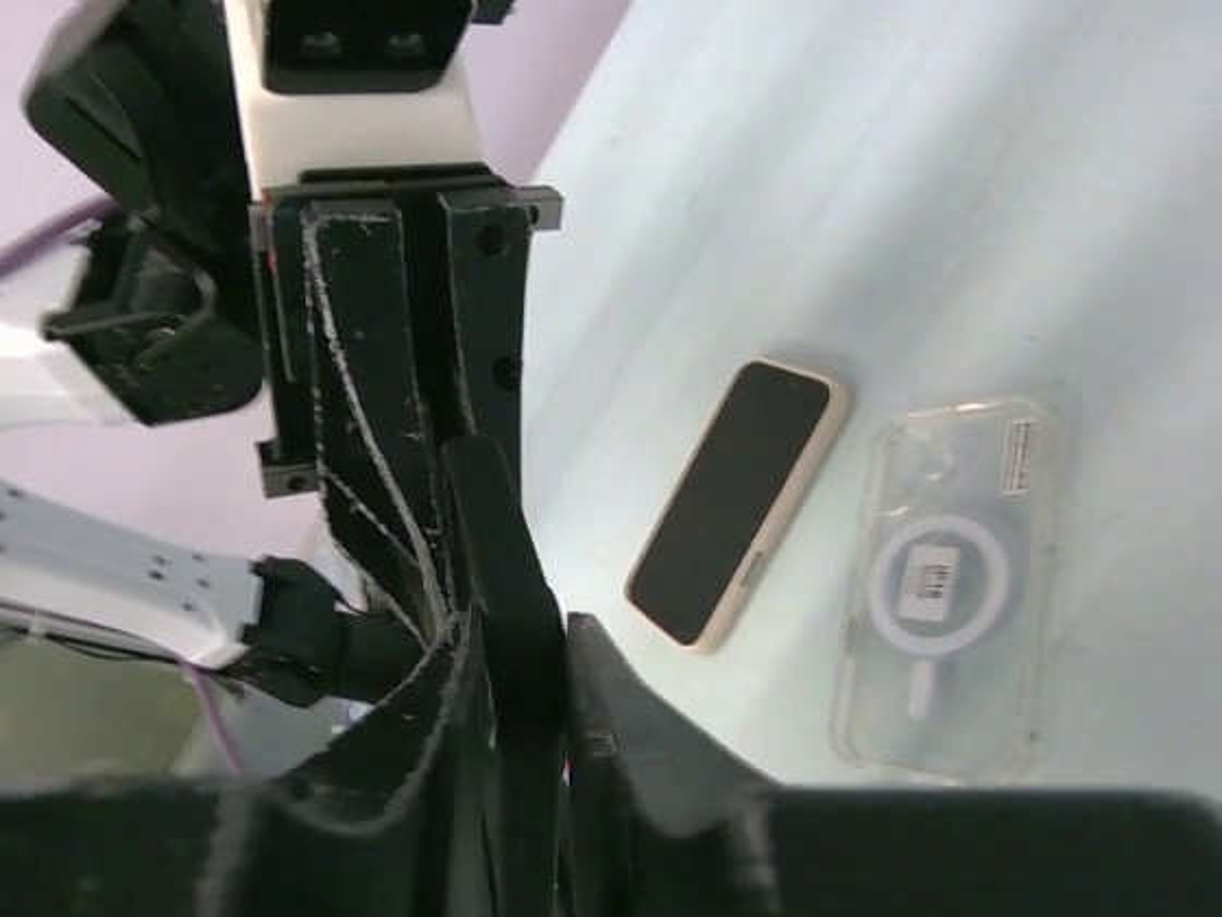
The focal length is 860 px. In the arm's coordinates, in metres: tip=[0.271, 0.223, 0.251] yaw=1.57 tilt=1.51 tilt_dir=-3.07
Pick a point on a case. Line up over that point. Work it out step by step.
Case: at (948, 605)
Where the gripper would land: (1089, 834)
Offset right in the image ≈ -0.017 m
Offset up in the image ≈ 0.087 m
Image right, in the arm's axes = (cos(yaw), sin(yaw)) = (cos(1.57), sin(1.57)) = (0.001, 1.000)
Image up, in the arm's axes = (-sin(yaw), cos(yaw)) = (-1.000, 0.001)
Move = offset right × image right + offset up × image up = -0.017 × (0.001, 1.000) + 0.087 × (-1.000, 0.001) = (-0.087, -0.017) m
Target = tip + move = (0.271, 0.223) + (-0.087, -0.017) = (0.184, 0.206) m
Length of the move = √((-0.087)² + (-0.017)²) = 0.089 m
Lined up before moving (within 0.02 m)? 0.089 ≥ 0.02, so no
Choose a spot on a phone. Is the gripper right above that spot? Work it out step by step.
Phone: at (777, 420)
Where the gripper would land: (1089, 834)
Offset right in the image ≈ -0.067 m
Offset up in the image ≈ 0.210 m
Image right, in the arm's axes = (cos(yaw), sin(yaw)) = (cos(1.57), sin(1.57)) = (0.001, 1.000)
Image up, in the arm's axes = (-sin(yaw), cos(yaw)) = (-1.000, 0.001)
Move = offset right × image right + offset up × image up = -0.067 × (0.001, 1.000) + 0.210 × (-1.000, 0.001) = (-0.210, -0.067) m
Target = tip + move = (0.271, 0.223) + (-0.210, -0.067) = (0.061, 0.156) m
Length of the move = √((-0.210)² + (-0.067)²) = 0.220 m
Lined up (within 0.02 m)? 0.220 ≥ 0.02, so no
